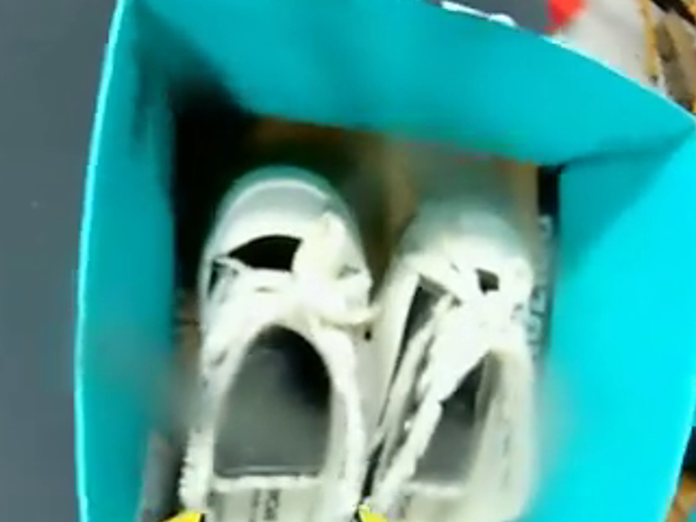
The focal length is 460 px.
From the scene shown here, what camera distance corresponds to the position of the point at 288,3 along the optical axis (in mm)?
159

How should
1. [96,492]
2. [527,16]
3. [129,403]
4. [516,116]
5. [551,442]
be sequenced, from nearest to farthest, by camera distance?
[96,492], [129,403], [516,116], [551,442], [527,16]

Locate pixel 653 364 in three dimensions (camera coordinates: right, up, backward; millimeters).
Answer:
(178, -48, -218)

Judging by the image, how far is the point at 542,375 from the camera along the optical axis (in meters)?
0.299

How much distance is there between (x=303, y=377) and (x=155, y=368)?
7.6cm

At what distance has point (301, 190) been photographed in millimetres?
241

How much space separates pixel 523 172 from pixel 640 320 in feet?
0.480

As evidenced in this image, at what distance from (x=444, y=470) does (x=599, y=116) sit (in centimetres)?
21.7

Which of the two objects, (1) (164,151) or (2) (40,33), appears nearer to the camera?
(1) (164,151)

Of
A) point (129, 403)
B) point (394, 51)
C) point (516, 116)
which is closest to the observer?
point (129, 403)

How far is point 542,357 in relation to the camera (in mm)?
302

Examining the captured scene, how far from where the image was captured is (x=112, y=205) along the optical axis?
0.144 meters

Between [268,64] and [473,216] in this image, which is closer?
[268,64]

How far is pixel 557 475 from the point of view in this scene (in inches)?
10.37

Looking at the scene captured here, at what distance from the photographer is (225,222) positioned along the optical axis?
0.235m

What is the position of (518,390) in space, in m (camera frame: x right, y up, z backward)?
(0.094, -0.065, -0.231)

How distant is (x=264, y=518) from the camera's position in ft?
0.800

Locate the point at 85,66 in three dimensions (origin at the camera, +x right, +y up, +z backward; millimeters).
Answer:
(-176, 149, -270)

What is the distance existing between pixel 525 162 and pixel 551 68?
0.146m

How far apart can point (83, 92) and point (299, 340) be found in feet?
0.747

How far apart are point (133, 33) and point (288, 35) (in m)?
0.066

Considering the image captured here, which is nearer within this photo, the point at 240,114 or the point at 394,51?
the point at 394,51

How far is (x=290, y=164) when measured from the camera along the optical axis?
0.291m
